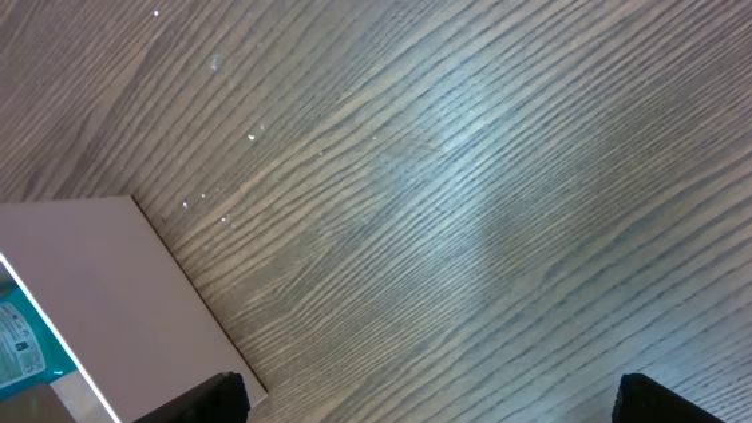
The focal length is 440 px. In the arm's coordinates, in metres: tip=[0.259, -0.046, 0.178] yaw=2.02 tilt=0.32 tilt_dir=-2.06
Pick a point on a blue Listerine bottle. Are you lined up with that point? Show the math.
Blue Listerine bottle: at (36, 362)
Going straight down, the gripper lands at: (482, 245)
Gap right in the picture ≈ -0.314 m
Gap up in the picture ≈ -0.093 m
Picture right, in the arm's axes = (cos(yaw), sin(yaw)) = (cos(2.02), sin(2.02)) = (-0.434, 0.901)
Picture up, in the arm's axes = (-sin(yaw), cos(yaw)) = (-0.901, -0.434)
Move = gap right × picture right + gap up × picture up = -0.314 × (-0.434, 0.901) + (-0.093) × (-0.901, -0.434) = (0.220, -0.243) m
Target = tip + move = (0.259, -0.046) + (0.220, -0.243) = (0.479, -0.289) m
Distance to move = √(0.220² + (-0.243)²) = 0.328 m
Lined up (within 0.02 m)? 0.328 ≥ 0.02, so no
